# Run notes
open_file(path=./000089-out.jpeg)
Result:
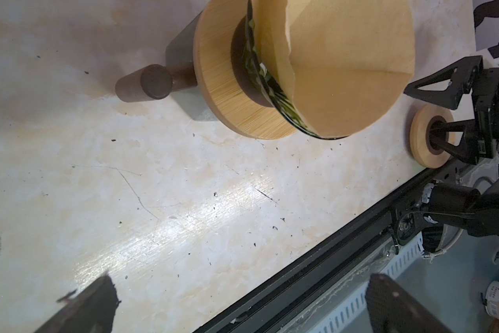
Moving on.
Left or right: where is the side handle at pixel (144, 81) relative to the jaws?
left
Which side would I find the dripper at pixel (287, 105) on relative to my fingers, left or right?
right
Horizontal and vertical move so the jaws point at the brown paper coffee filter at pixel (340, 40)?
right by 6.2 cm; up by 6.8 cm
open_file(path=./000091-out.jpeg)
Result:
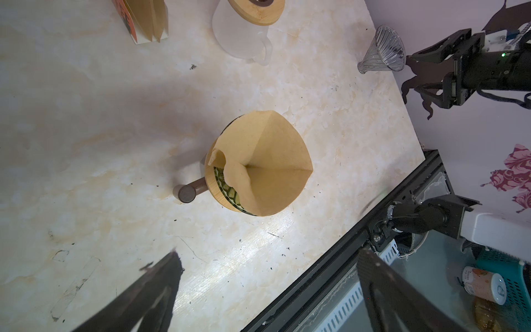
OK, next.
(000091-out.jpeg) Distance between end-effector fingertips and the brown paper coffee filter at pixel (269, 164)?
13.9 cm
